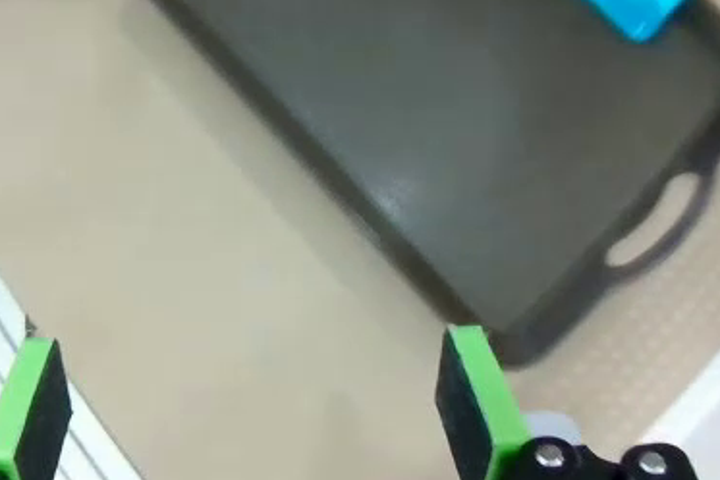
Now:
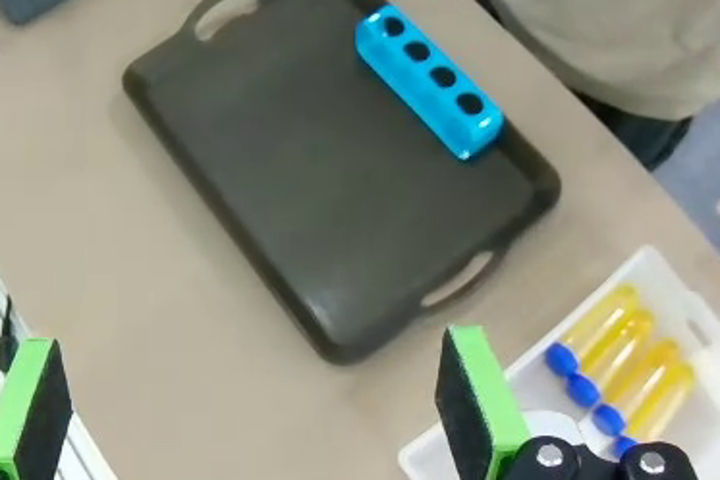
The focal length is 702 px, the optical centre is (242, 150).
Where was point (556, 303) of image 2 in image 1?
out of view
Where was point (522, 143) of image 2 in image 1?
[716, 15]
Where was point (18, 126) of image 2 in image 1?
[1, 59]
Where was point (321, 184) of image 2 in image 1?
[447, 93]
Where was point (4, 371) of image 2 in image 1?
hidden
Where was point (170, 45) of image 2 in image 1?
out of view
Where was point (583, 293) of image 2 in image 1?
out of view
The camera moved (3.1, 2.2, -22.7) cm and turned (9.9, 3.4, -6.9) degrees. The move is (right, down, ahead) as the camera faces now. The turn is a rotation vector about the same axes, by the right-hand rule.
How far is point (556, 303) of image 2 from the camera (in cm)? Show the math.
In image 1: out of view, so can't triangulate
Depth: about 60.2 cm
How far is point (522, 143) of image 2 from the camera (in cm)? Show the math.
In image 1: (716, 15)
Lens distortion: too large to triangulate
Depth: about 64.9 cm
